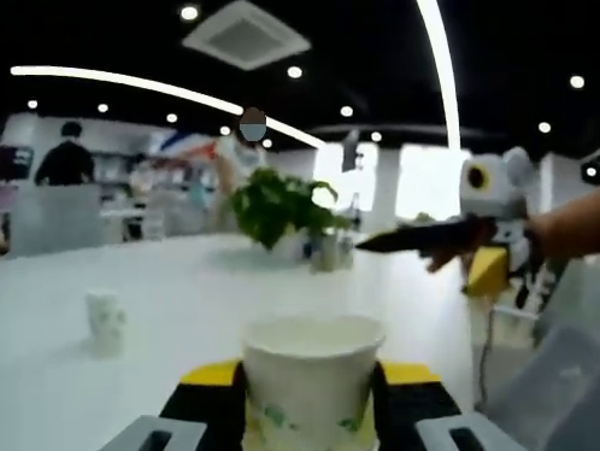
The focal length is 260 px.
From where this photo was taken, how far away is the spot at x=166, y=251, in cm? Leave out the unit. 83.5
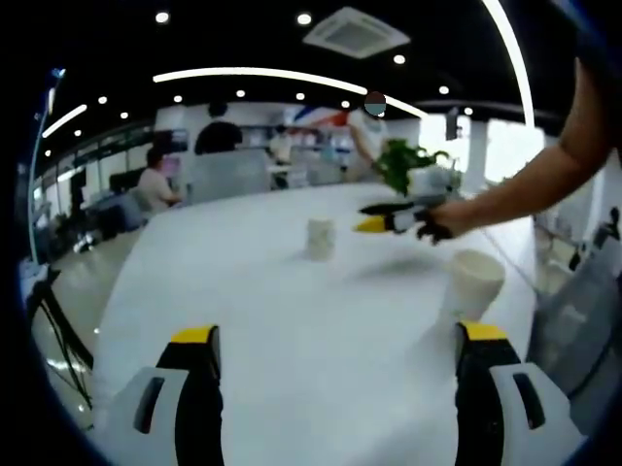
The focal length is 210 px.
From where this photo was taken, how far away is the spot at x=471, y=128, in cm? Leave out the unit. 396.2
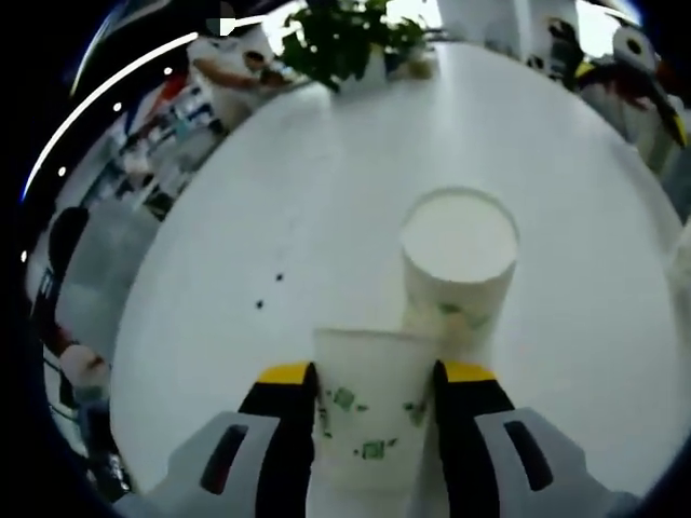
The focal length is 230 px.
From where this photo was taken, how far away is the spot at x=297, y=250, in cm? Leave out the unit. 23.2
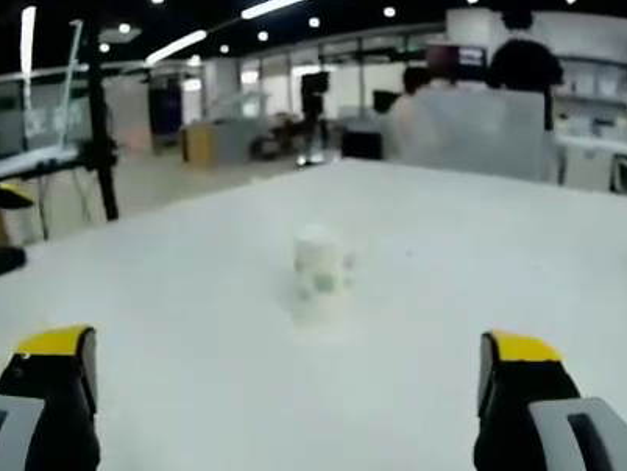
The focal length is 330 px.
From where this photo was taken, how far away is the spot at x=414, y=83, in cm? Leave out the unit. 205.7
